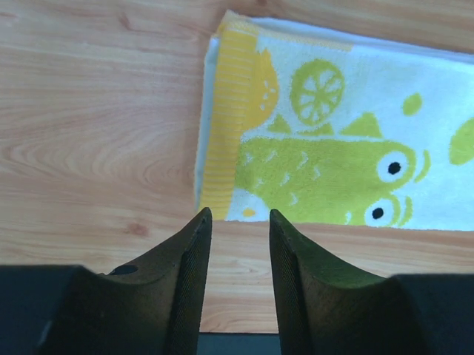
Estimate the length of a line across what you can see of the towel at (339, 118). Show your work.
Real size ≈ 12.6 cm
Edge pixels: (333, 223), (344, 33)
Apparent size = sqrt((344 - 333)^2 + (223 - 33)^2) = 190 px
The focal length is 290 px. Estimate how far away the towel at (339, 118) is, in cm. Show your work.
Distance = focal length * real size / apparent size = 290 * 12.6 / 190 = 19.2 cm
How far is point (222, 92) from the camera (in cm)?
16.4
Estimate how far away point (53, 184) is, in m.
0.199
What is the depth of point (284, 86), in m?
0.168
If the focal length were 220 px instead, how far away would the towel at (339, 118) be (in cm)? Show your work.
Distance = focal length * real size / apparent size = 220 * 12.6 / 190 = 14.6 cm
